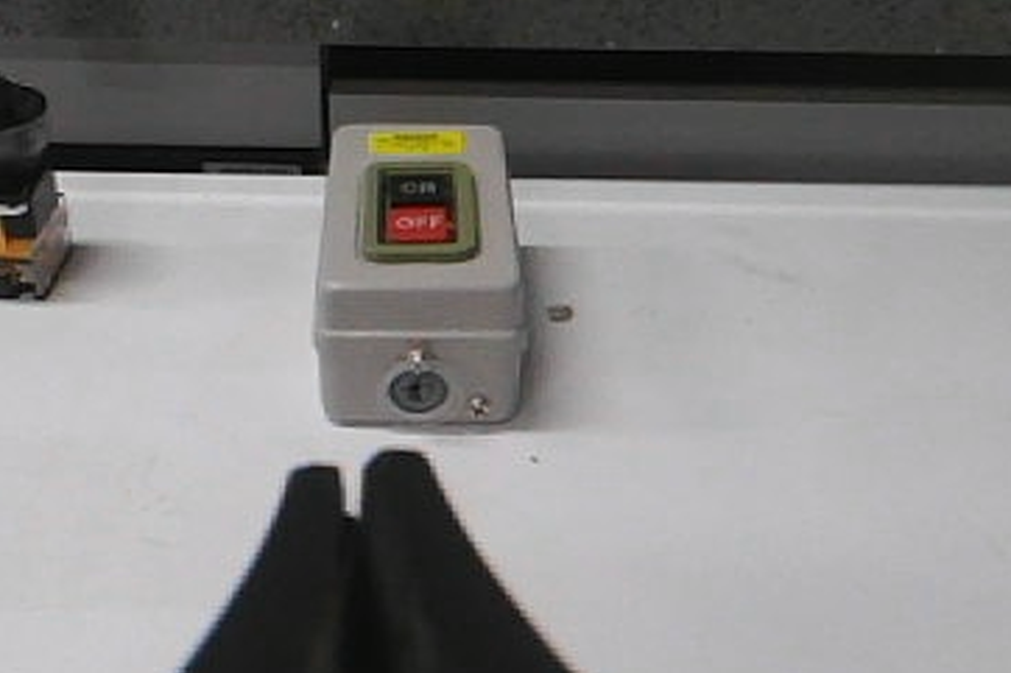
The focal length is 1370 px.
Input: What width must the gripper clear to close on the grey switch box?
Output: About 0.055 m.
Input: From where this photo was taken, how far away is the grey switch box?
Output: Somewhere near 0.376 m.
